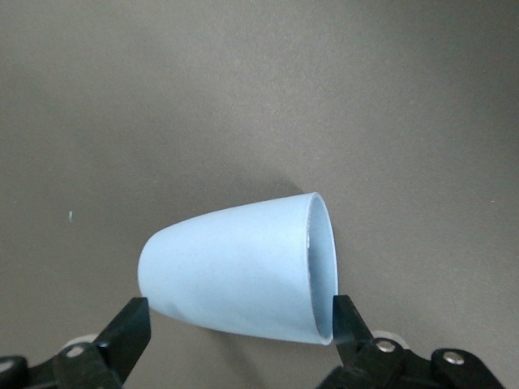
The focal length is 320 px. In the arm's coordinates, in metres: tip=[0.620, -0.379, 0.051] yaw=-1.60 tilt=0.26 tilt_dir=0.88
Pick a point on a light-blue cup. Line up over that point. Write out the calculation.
Light-blue cup: pixel (235, 271)
Spot straight below the gripper: (242, 316)
Error right in the image ≈ 0.001 m
Error up in the image ≈ 0.026 m
Image right, in the arm's axes = (cos(yaw), sin(yaw)) = (cos(-1.60), sin(-1.60)) = (-0.029, -1.000)
Image up, in the arm's axes = (-sin(yaw), cos(yaw)) = (1.000, -0.029)
Move = error right × image right + error up × image up = 0.001 × (-0.029, -1.000) + 0.026 × (1.000, -0.029) = (0.026, -0.002) m
New position = tip + move = (0.620, -0.379) + (0.026, -0.002) = (0.646, -0.381) m
Distance to move = √(0.026² + (-0.002)²) = 0.026 m
Lined up before the move (within 0.02 m)? 0.026 ≥ 0.02, so no
